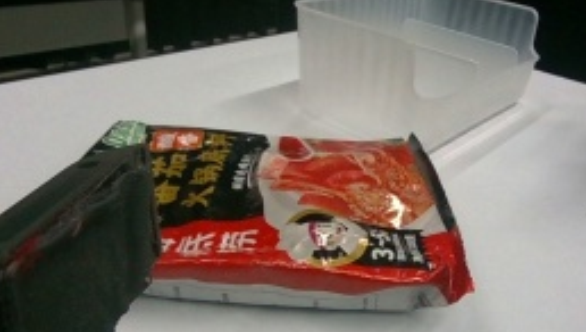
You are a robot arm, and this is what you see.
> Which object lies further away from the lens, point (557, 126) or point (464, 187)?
Point (557, 126).
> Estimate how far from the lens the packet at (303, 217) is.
23.3 cm.
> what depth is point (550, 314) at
23.3 cm.
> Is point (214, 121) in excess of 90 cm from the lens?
Nope.
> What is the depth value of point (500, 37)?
48.7 cm.
